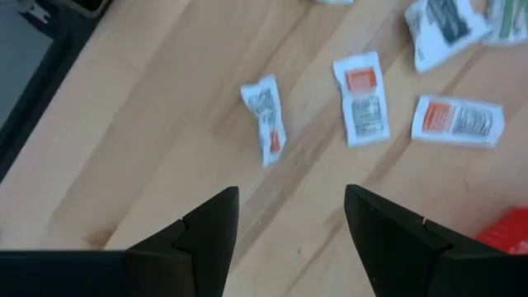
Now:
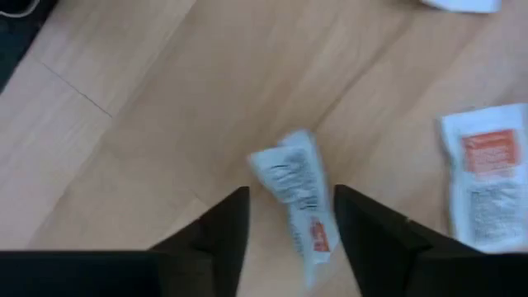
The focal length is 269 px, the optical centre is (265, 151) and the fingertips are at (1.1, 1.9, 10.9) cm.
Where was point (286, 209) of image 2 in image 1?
[257, 121]
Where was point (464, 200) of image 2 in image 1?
[351, 108]
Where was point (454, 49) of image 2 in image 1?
[334, 24]
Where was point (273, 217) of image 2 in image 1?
[246, 130]
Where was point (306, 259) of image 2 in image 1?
[267, 155]
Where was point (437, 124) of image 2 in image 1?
[331, 66]
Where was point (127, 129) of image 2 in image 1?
[151, 78]
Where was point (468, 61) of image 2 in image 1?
[342, 30]
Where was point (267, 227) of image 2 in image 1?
[241, 137]
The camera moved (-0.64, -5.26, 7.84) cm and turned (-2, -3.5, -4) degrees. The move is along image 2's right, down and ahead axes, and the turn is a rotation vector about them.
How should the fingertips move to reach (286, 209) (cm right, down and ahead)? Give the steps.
In image 1: (257, 121)
Lens distortion: small
With the camera's turn undone = (257, 121) rotated by (2, 3.5, 4) degrees = (276, 112)
Parallax in y = 112 - 209 = -97 px
Pixels from centre = 112 - 151 = -39 px
Depth = (focal length * move down - pixels from centre * move ahead) / parallax = (269 * (-5.26) - (-39) * 7.84) / (-97) = (-1414.94 - (-305.76)) / (-97) = -1109.18 / (-97) = 11.4 cm
Right of the camera = (x - centre x) * depth / focal length = (286 - 265) * 11.4 / 269 = 0.9 cm
Down from the camera = (y - centre y) * depth / focal length = (209 - 151) * 11.4 / 269 = 2.5 cm
From the fingertips = (right, down, depth) - fingertips = (0.9, 2.5, 11.4) - (1.1, 1.9, 10.9) = (-0.2, 0.6, 0.5) cm
Between the fingers? yes
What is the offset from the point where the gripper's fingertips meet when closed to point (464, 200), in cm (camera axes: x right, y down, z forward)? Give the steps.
In image 1: (351, 108)
Lens distortion: small
With the camera's turn undone = (351, 108) rotated by (2, 3.5, 4) degrees = (373, 104)
Parallax in y = 104 - 200 = -96 px
Pixels from centre = 104 - 151 = -47 px
Depth = (focal length * move down - pixels from centre * move ahead) / parallax = (269 * (-5.26) - (-47) * 7.84) / (-96) = (-1414.94 - (-368.48)) / (-96) = -1046.46 / (-96) = 10.9 cm
Right of the camera = (x - centre x) * depth / focal length = (464 - 265) * 10.9 / 269 = 8.1 cm
Down from the camera = (y - centre y) * depth / focal length = (200 - 151) * 10.9 / 269 = 2.0 cm
From the fingertips = (right, down, depth) - fingertips = (8.1, 2.0, 10.9) - (1.1, 1.9, 10.9) = (7.0, 0.1, 0.0) cm
Between the fingers? no
